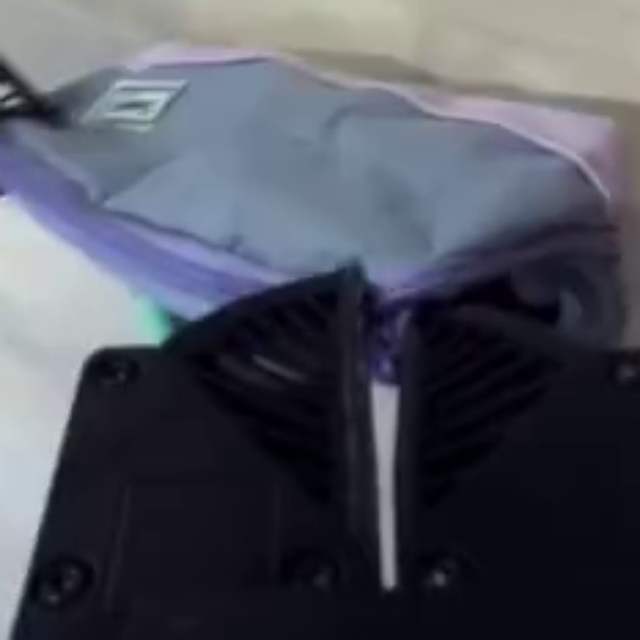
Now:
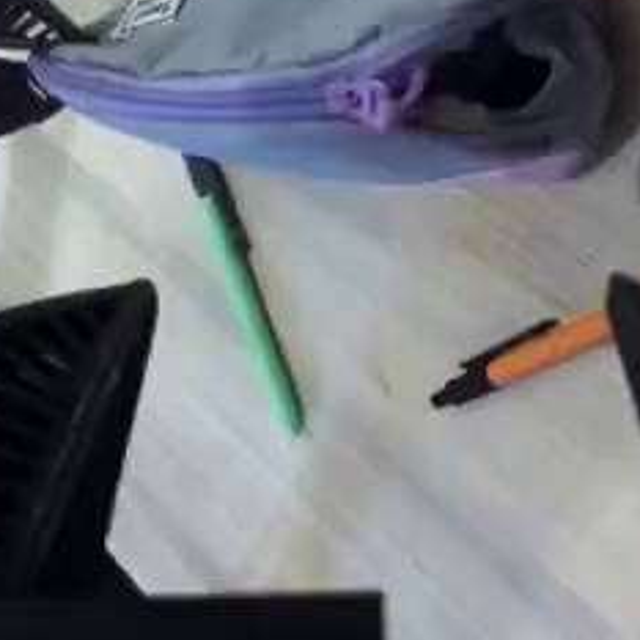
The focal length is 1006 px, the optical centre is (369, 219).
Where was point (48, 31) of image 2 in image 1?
[7, 97]
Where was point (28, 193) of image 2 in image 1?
out of view
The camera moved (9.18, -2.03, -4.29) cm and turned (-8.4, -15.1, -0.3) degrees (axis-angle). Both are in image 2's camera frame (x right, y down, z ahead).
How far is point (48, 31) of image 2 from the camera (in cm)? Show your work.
Match in image 1: (7, 97)
Lens distortion: small
Without the rotation = (7, 97) rotated by (8.4, 15.1, 0.3) degrees = (282, -47)
Parallax in x = 282 − 48 = 234 px
Pixels from centre = 282 − 369 = -87 px
Depth = (focal length × move right − pixels from centre × move ahead) ÷ parallax = (1006 × 9.18 − (-87) × (-4.29)) ÷ 234 = (9235.08 − 373.23) ÷ 234 = 8861.85 ÷ 234 = 37.9 cm
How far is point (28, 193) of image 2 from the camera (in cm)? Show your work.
Match in image 1: out of view, so can't triangulate
Depth by eye ≈ 57.6 cm
